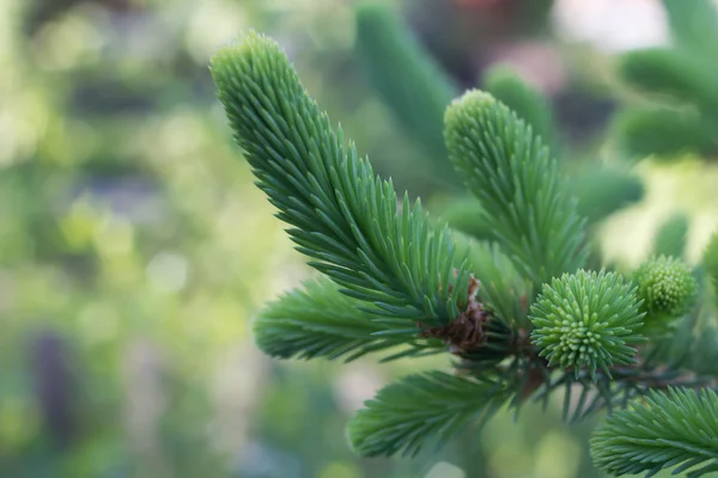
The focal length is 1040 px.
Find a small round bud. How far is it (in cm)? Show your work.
Position in the image: (586, 322)
Endpoints: (534, 325), (642, 318)
Size in pixels = √((642 - 534)² + (325 - 318)²) = 108 px
Actual size ≈ 1.8 cm
Distance = focal length · actual size / size in pixels = 1040 · 1.8 / 108 = 17.3 cm
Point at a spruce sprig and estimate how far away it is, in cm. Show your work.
Position in the image: (335, 192)
Endpoints: (218, 51), (445, 322)
Size in pixels = √((445 - 218)² + (322 - 51)²) = 354 px
Actual size ≈ 6.2 cm
Distance = focal length · actual size / size in pixels = 1040 · 6.2 / 354 = 18.2 cm
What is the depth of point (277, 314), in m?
0.216
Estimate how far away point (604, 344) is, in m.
0.175
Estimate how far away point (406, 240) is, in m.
0.186
